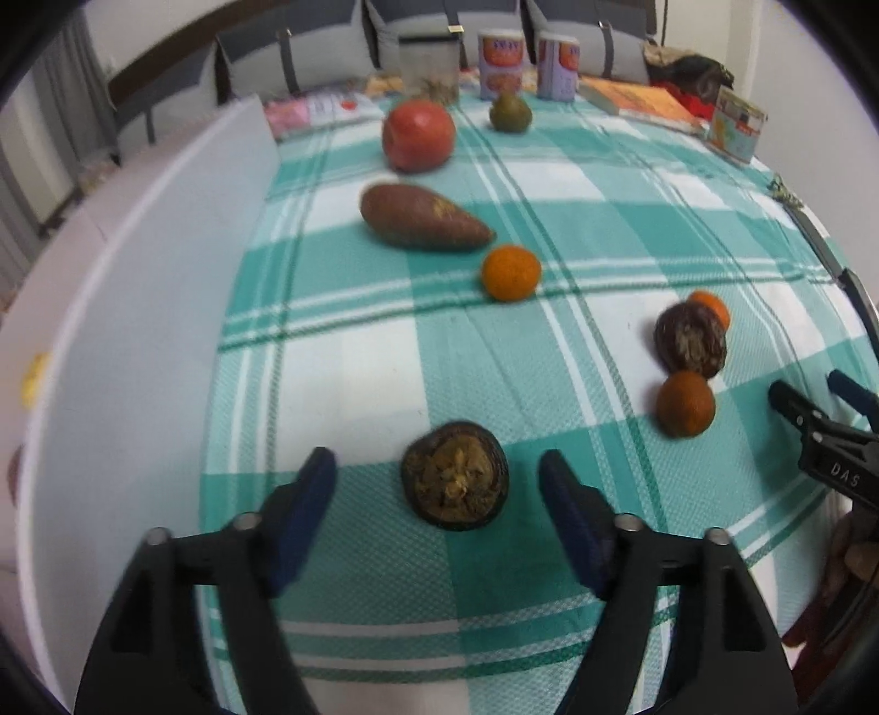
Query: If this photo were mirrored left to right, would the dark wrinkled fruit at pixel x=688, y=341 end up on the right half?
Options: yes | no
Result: no
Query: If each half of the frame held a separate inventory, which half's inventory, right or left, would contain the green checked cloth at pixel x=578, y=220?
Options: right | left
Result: right
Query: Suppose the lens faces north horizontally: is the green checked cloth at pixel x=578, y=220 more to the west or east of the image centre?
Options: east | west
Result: east
